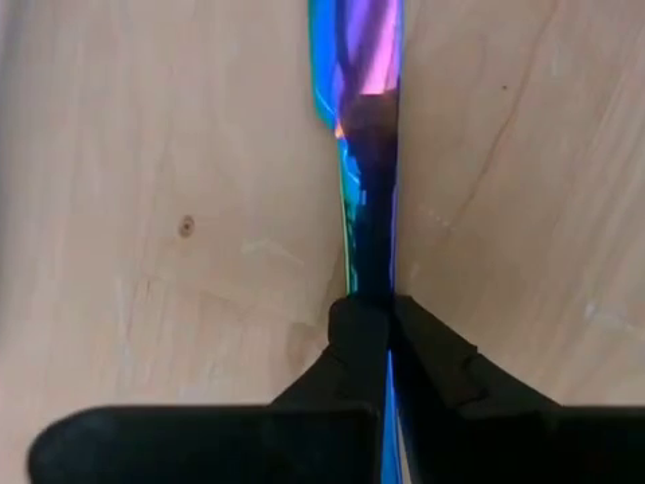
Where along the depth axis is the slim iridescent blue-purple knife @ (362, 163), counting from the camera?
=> 0.098 m
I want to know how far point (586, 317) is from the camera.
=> 0.104 m
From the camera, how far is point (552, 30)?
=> 0.092 m
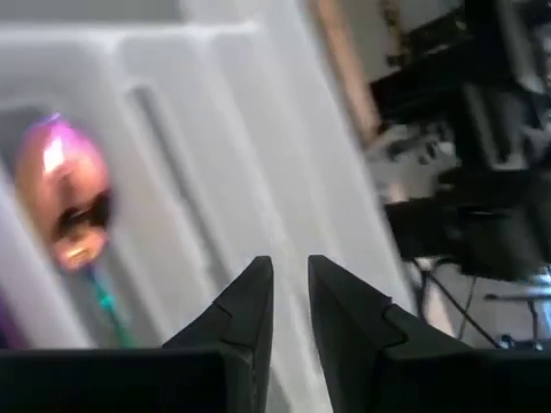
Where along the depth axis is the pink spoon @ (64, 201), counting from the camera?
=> 0.142 m
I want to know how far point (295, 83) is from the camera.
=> 0.260 m
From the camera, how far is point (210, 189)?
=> 0.217 m
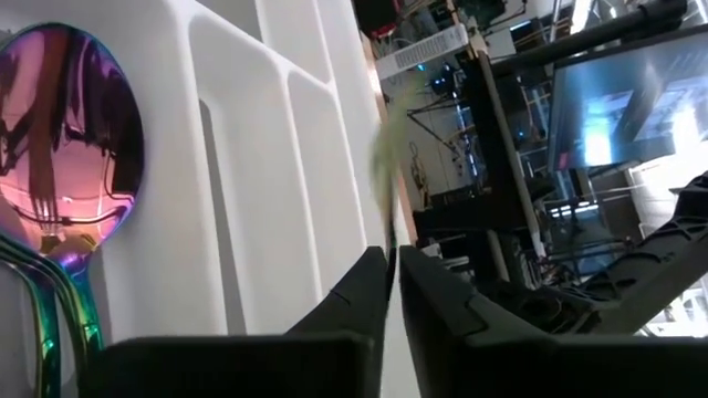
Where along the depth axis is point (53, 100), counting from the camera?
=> 0.100 m
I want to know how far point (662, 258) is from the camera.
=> 0.300 m
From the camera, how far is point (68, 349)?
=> 0.109 m
